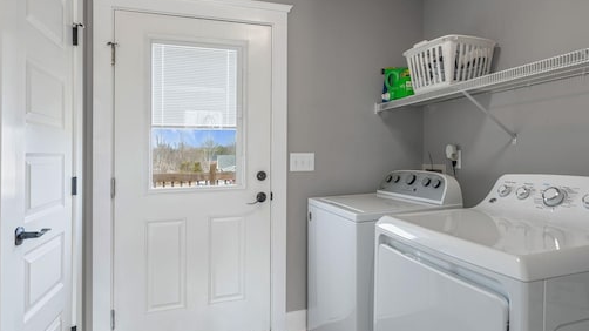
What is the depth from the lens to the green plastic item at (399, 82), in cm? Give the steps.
Edges: (397, 67), (397, 99)
Physical size across the line of sight ≈ 20.9 cm
Size in the image = 99 - 67 = 32 px
Focal length ≈ 370 px
Depth = focal length × physical size / size in the image = 370 × 20.9 / 32 = 241.7 cm
